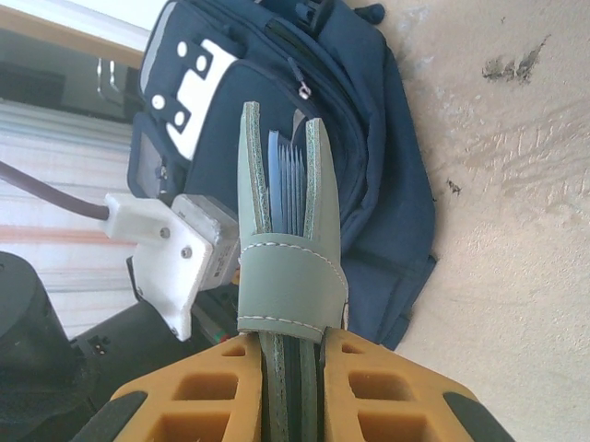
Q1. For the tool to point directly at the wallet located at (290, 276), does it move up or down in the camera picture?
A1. Up.

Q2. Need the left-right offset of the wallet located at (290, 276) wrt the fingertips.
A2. Left by 0.1 centimeters.

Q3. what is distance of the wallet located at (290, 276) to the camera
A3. 8.4 centimeters.

